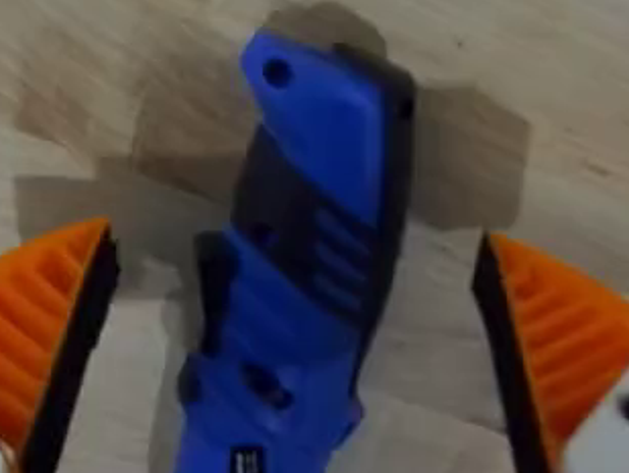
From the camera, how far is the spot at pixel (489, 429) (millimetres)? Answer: 266 mm
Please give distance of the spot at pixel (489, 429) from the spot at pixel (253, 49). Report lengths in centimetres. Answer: 16.2 cm
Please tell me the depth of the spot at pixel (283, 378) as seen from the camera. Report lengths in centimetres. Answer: 20.2 cm
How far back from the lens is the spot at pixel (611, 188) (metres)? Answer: 0.233 m
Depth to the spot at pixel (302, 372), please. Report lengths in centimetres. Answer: 20.2 cm
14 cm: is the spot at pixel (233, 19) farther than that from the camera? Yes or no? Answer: yes
